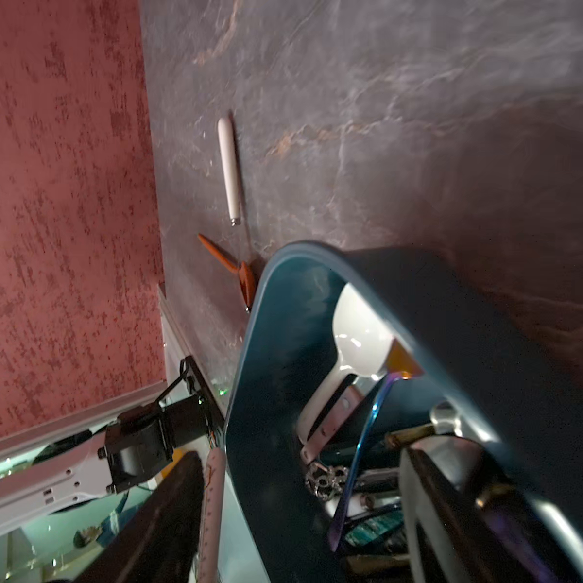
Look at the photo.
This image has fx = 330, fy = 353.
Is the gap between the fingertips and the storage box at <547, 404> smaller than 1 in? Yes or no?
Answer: No.
